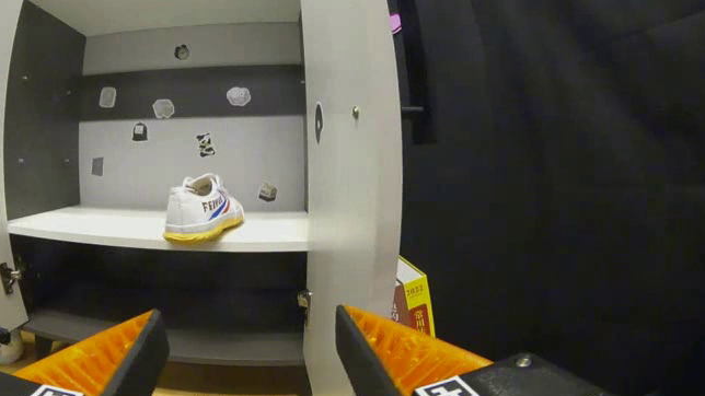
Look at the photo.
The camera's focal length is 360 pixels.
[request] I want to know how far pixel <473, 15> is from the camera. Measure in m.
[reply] I'd estimate 0.962 m.
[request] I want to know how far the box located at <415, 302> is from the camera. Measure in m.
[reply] I'd estimate 0.551 m.
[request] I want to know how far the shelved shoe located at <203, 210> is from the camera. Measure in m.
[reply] I'd estimate 0.381 m.
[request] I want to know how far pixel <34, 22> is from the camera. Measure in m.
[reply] I'd estimate 0.338 m.
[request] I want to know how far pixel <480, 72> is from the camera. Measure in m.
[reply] I'd estimate 0.966 m.
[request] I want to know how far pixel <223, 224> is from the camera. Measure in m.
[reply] I'd estimate 0.441 m.
